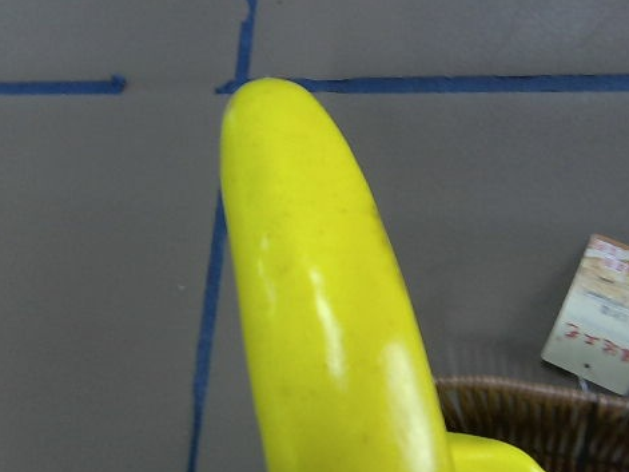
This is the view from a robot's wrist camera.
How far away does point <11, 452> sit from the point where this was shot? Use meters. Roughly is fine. 0.41 meters.
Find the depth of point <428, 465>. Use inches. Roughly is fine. 5 inches.
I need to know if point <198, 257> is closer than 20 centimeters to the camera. No.
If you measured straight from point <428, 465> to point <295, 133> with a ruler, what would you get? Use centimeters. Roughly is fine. 8 centimeters.
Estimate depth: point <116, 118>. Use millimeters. 432 millimeters.
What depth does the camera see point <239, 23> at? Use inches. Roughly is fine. 16 inches.
